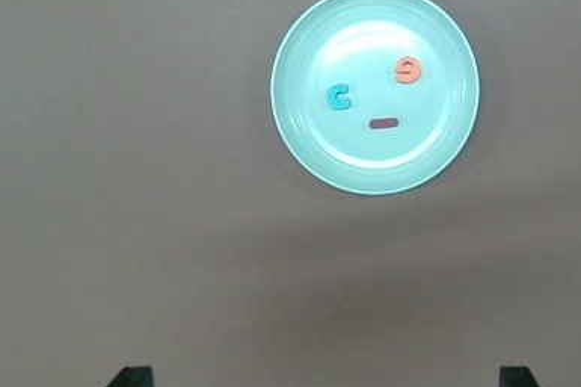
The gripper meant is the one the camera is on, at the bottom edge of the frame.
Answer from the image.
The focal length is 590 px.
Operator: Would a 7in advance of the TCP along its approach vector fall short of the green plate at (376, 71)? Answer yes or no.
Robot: yes
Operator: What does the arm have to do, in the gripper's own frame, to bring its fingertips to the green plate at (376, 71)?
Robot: It's 0.8in right, 4.3in up and 16.5in forward in the gripper's frame.
